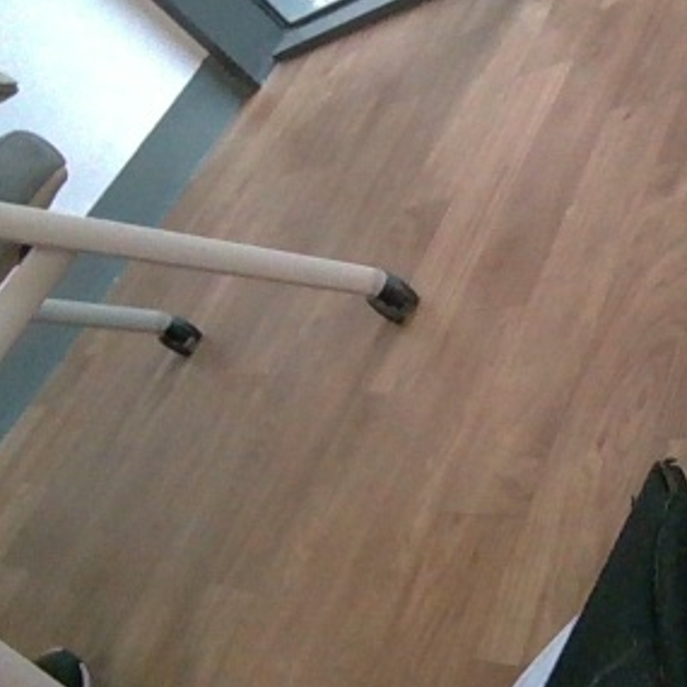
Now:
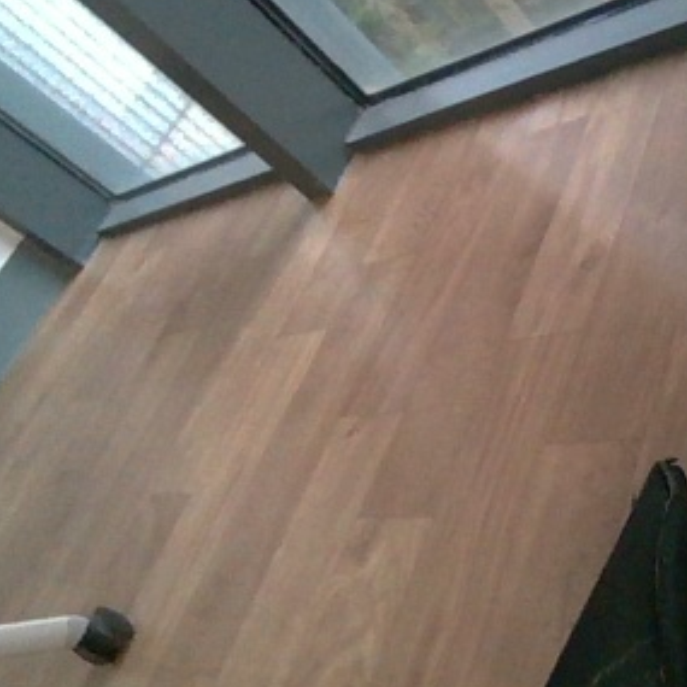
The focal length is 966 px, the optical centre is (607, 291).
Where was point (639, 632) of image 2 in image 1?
on the gripper
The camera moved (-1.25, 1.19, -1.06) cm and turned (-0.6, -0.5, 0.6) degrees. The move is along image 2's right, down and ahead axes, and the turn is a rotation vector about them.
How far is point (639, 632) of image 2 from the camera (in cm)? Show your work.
Same point in image 1: it moves with the camera, so can't triangulate
Depth by eye ≈ 7.4 cm
